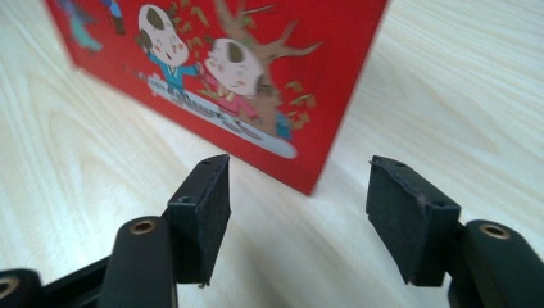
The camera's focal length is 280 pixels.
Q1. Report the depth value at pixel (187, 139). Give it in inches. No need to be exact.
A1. Maybe 6 in.

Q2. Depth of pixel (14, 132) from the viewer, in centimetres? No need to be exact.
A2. Depth: 15 cm.

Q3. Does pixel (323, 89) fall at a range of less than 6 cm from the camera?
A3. no

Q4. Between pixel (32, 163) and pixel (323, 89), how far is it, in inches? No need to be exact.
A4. Roughly 6 in.

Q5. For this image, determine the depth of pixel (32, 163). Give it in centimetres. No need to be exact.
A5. It's 14 cm away.

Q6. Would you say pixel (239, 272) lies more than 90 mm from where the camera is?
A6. yes

